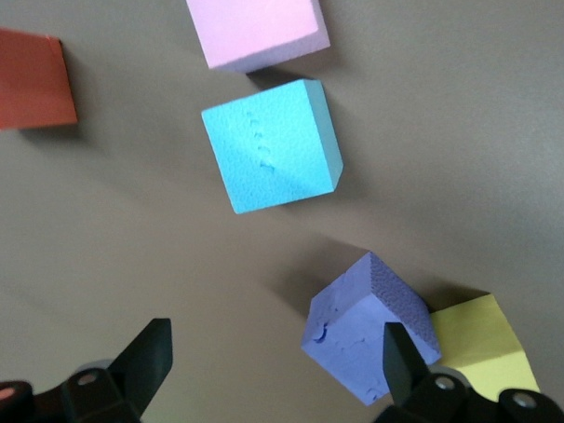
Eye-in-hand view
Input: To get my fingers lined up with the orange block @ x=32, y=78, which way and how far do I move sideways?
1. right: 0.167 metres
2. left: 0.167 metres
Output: 2
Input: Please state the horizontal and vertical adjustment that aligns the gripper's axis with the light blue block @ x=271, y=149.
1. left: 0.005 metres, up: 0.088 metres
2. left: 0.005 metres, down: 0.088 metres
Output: 1
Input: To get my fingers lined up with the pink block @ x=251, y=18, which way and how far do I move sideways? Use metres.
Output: Left: 0.013 metres.
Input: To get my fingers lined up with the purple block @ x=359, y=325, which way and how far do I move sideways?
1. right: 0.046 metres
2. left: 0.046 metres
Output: 1
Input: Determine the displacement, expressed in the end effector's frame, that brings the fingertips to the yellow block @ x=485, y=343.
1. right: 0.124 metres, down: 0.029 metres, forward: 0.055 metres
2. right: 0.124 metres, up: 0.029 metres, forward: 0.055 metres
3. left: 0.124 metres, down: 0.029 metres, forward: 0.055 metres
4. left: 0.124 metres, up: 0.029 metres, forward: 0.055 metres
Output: 1
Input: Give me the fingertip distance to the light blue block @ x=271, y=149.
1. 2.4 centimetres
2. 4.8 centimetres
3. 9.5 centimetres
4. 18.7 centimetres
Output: 3
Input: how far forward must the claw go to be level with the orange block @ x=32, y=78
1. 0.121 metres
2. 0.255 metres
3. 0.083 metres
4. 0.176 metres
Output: 3
